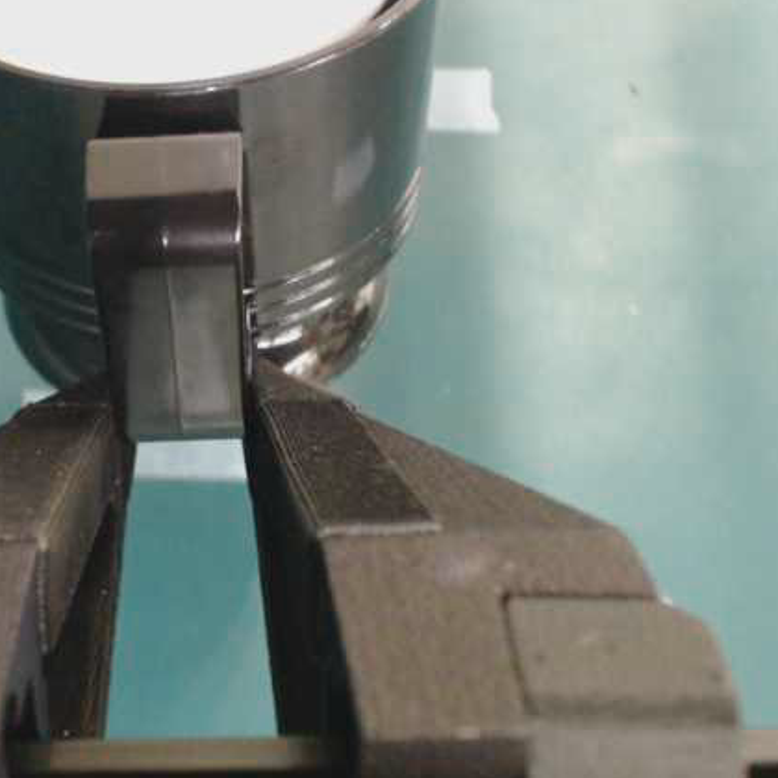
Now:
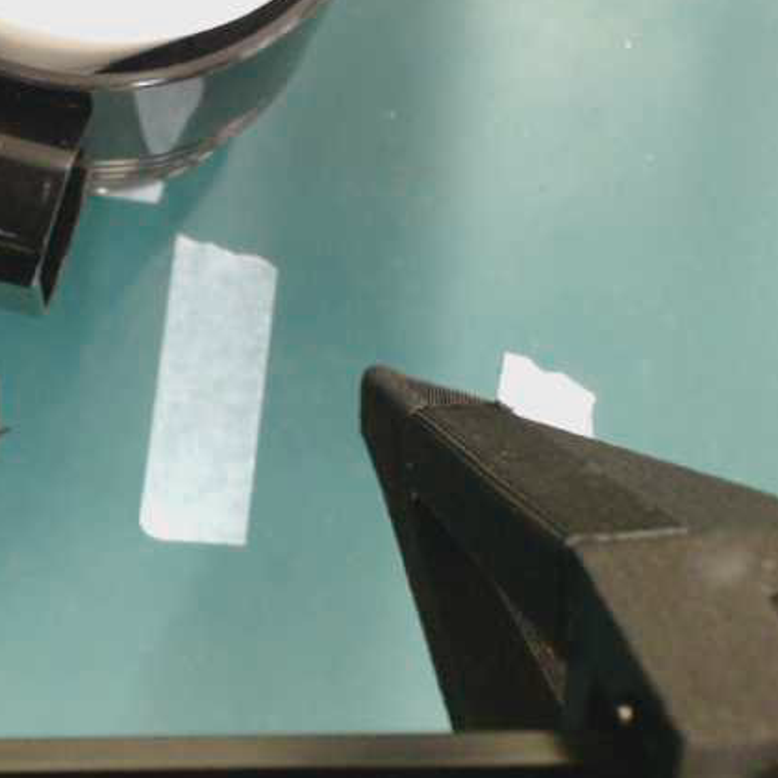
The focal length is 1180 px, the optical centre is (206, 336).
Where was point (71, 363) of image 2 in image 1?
[202, 563]
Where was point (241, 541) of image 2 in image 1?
hidden
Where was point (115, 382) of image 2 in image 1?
[243, 575]
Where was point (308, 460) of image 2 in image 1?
hidden
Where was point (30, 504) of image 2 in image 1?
[178, 692]
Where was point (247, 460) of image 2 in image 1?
hidden
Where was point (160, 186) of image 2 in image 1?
hidden
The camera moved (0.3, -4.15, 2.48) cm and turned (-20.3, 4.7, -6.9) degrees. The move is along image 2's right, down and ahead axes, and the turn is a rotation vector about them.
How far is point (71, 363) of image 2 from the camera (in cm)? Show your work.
Match in image 1: (202, 563)
Lens distortion: small
Without the rotation = (202, 563) rotated by (20.3, -4.7, 6.9) degrees = (103, 133)
Parallax in y = 133 - 363 = -230 px
Pixels from centre = 133 - 336 = -203 px
Depth = (focal length * move down - pixels from centre * move ahead) / parallax = (1180 * (-4.15) - (-203) * 2.48) / (-230) = (-4897 - (-503.44)) / (-230) = -4393.56 / (-230) = 19.1 cm
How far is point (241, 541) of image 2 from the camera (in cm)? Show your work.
Match in image 1: hidden, so can't triangulate
Depth by eye: about 19.1 cm
